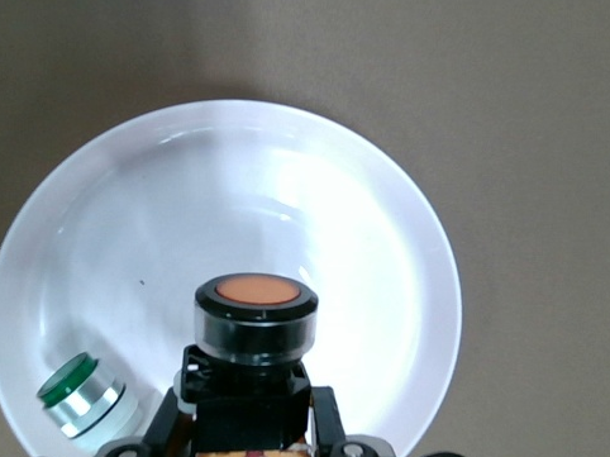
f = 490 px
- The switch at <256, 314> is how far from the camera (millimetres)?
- Roughly 124mm
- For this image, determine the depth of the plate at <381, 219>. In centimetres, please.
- Roughly 20.0cm
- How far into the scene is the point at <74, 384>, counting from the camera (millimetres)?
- Roughly 172mm
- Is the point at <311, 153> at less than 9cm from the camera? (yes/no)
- No
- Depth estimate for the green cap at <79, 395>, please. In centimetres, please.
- Roughly 17.2cm
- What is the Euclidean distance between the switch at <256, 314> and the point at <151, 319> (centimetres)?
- Roughly 8.9cm
